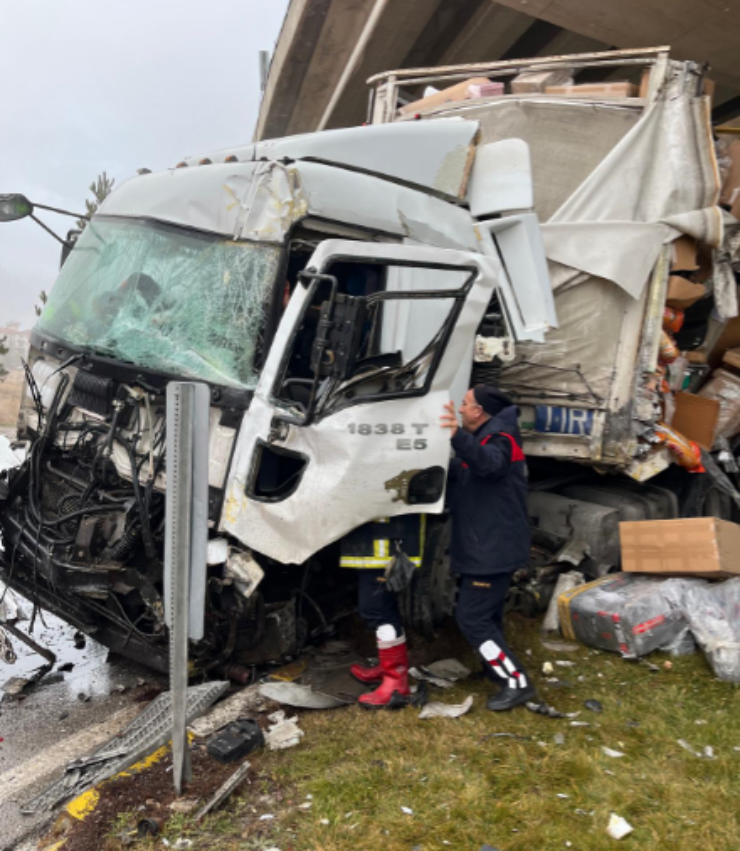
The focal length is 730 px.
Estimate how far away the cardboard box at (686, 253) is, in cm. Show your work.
Edges: (683, 237), (683, 273)
True size ≈ 23.1 cm
Size in pixels = 273 - 237 = 36 px
Depth = focal length · true size / size in pixels = 730 · 23.1 / 36 = 468.4 cm
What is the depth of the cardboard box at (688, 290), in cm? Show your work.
Edges: (667, 292), (706, 292)
True size ≈ 25.4 cm
Size in pixels = 706 - 667 = 39 px
Depth = focal length · true size / size in pixels = 730 · 25.4 / 39 = 475.4 cm
